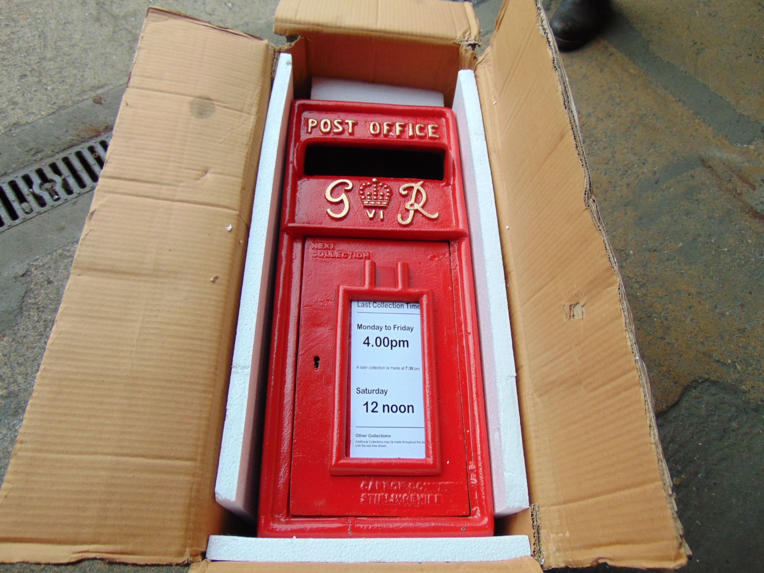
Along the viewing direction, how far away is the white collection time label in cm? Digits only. 63.5
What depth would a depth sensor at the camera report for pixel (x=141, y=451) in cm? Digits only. 52.5
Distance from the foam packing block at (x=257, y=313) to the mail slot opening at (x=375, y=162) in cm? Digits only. 32.2
